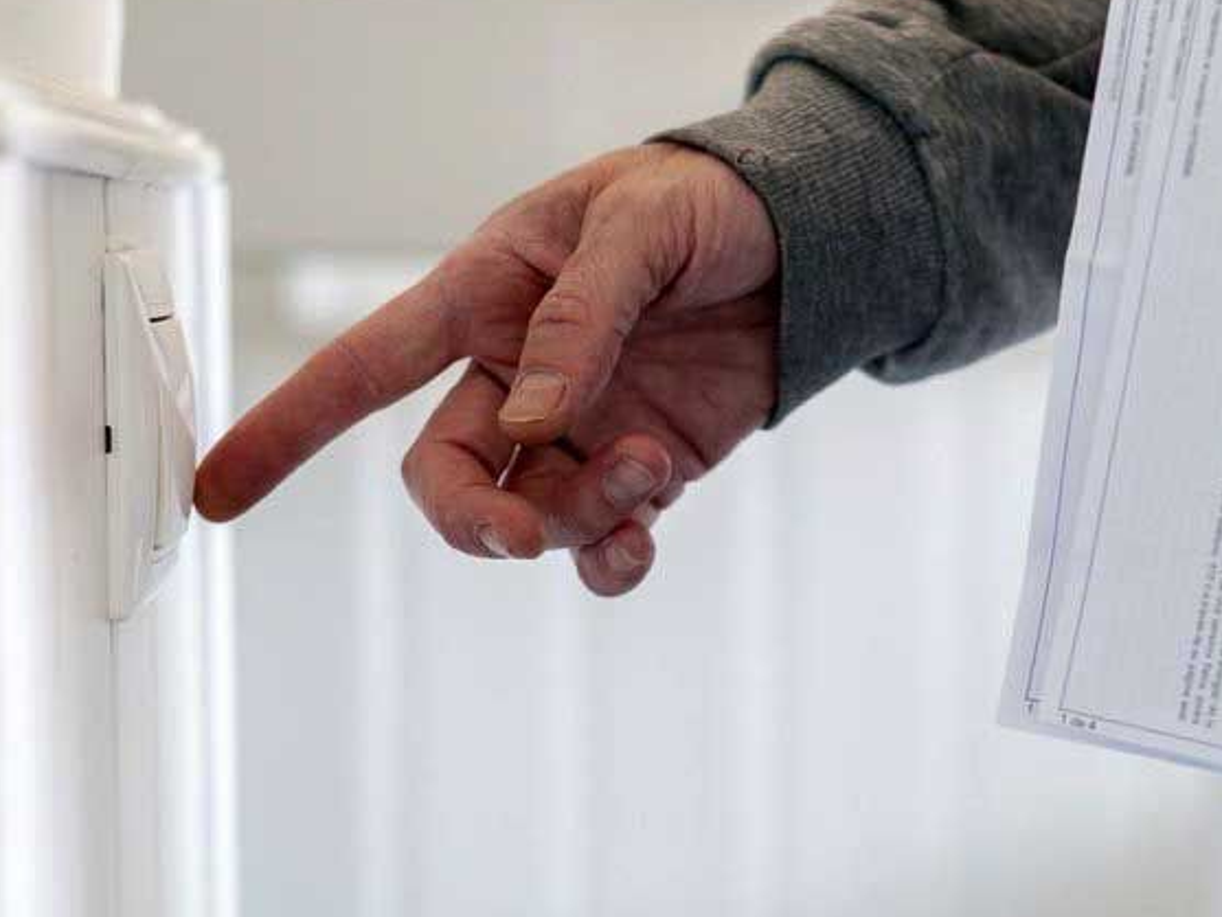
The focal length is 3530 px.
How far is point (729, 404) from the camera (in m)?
0.911
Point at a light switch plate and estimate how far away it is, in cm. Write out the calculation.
Location: (143, 424)
Edge pixels: (141, 246), (145, 599)
Apparent span = sqrt((145 - 141)**2 + (599 - 246)**2) = 353 px
Real span ~ 8.3 cm
Depth = focal length * real span / apparent span = 3530 * 8.3 / 353 = 83.0 cm
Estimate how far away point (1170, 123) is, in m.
0.770
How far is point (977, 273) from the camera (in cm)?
91.4
